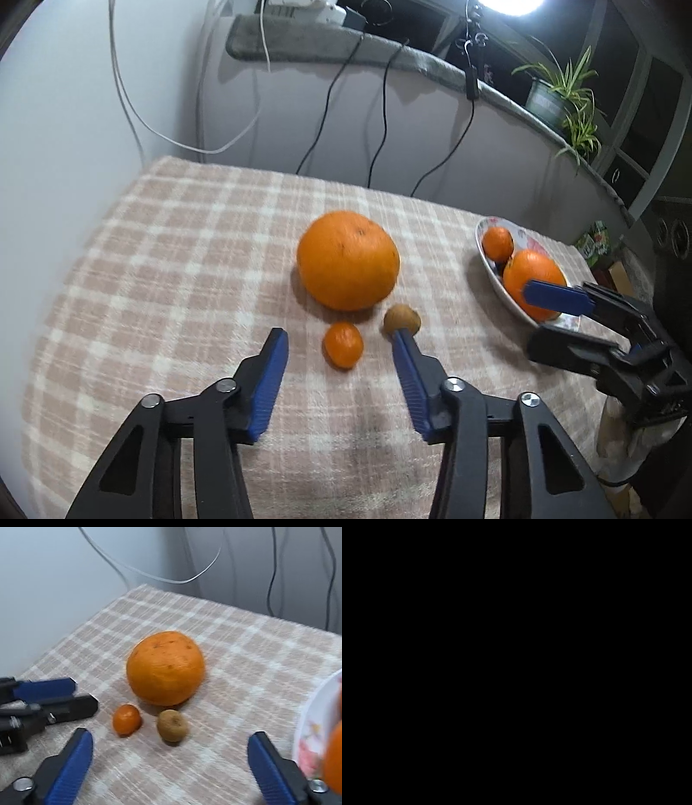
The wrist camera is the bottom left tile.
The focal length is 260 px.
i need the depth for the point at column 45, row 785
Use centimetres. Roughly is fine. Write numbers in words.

Seven centimetres.

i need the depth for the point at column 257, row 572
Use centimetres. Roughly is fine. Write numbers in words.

Forty-seven centimetres.

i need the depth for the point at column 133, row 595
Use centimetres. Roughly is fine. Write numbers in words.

Forty-three centimetres.

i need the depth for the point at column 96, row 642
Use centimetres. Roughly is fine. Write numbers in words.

Thirty-six centimetres.

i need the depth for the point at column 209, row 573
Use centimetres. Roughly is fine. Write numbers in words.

Fifty-six centimetres.

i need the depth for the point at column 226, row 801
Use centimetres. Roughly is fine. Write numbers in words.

Sixteen centimetres.

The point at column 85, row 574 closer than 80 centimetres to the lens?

Yes.

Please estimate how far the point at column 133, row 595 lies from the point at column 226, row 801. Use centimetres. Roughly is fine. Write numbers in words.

Thirty-six centimetres.

